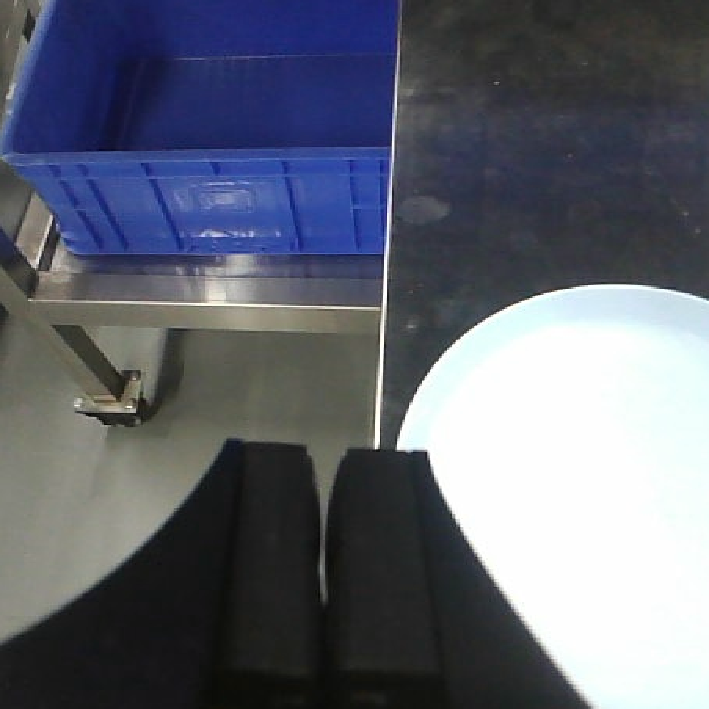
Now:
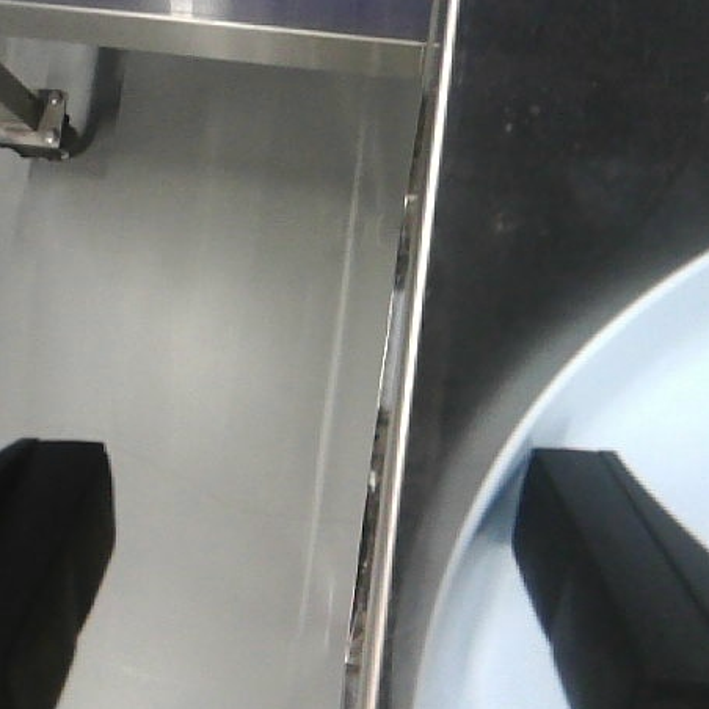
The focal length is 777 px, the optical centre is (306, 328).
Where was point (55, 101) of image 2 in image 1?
[135, 378]
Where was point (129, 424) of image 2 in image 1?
hidden
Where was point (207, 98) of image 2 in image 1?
[250, 371]
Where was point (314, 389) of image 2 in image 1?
hidden
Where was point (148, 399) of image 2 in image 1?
hidden
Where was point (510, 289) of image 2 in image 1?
[416, 347]
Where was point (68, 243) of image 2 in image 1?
[136, 493]
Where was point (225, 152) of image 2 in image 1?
[265, 411]
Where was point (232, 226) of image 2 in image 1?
hidden
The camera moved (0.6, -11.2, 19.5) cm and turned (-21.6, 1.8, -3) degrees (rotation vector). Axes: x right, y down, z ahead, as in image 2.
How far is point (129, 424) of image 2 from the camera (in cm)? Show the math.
Match in image 1: hidden, so can't triangulate
Estimated depth ≈ 98.5 cm
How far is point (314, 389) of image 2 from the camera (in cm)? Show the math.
Match in image 1: hidden, so can't triangulate
Estimated depth ≈ 97.2 cm
